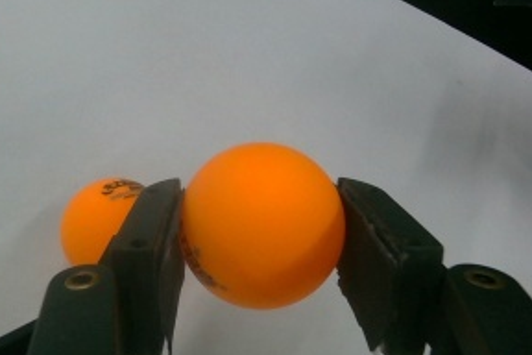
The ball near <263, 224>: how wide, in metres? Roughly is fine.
About 0.03 metres.
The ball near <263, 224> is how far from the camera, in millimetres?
Close to 71 millimetres.
